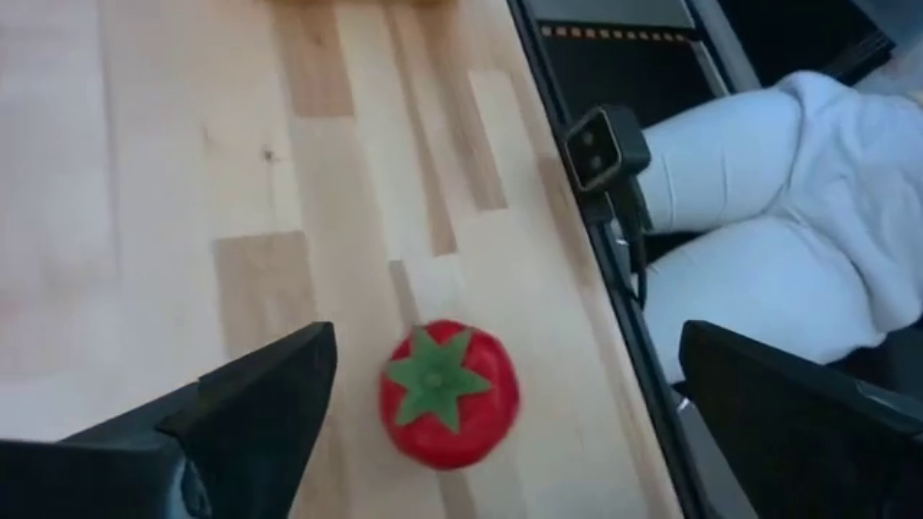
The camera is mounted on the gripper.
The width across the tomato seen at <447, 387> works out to 6.0cm.
